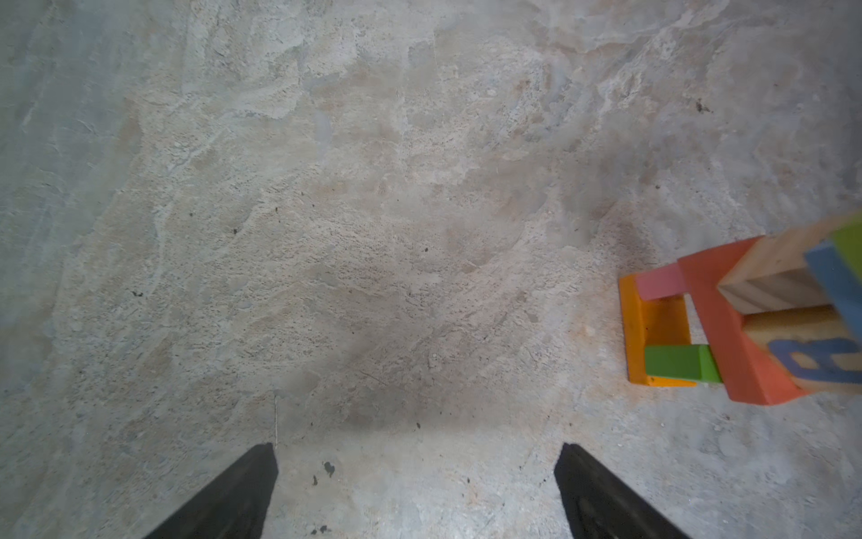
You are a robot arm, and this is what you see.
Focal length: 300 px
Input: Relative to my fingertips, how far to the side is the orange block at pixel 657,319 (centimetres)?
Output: With respect to the gripper tips, the lateral displacement of the orange block at pixel 657,319 is 13.4 centimetres to the right.
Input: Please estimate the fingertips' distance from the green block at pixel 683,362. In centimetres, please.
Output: The green block at pixel 683,362 sits 13.4 centimetres from the gripper's fingertips.
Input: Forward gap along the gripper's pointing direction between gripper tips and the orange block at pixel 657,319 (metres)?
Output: In the pointing direction, the distance still to close between the jaws and the orange block at pixel 657,319 is 0.078 metres.
